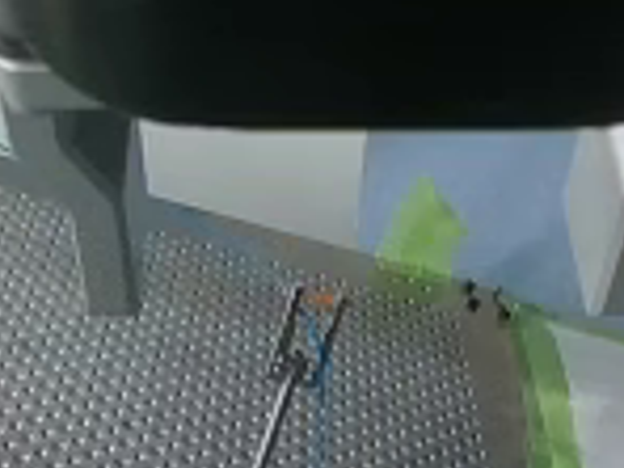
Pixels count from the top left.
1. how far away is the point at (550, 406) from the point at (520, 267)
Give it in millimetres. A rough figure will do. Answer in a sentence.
The point at (520, 267) and the point at (550, 406) are 332 mm apart.
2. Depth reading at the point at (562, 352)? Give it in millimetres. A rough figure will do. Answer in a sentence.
The camera sees the point at (562, 352) at a depth of 1104 mm.
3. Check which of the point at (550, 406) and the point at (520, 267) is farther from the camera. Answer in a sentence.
Between the point at (550, 406) and the point at (520, 267), the more distant from the lens is the point at (520, 267).
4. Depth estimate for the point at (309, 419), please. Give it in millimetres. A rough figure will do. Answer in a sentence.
As far as I can tell, the point at (309, 419) is 899 mm from the camera.
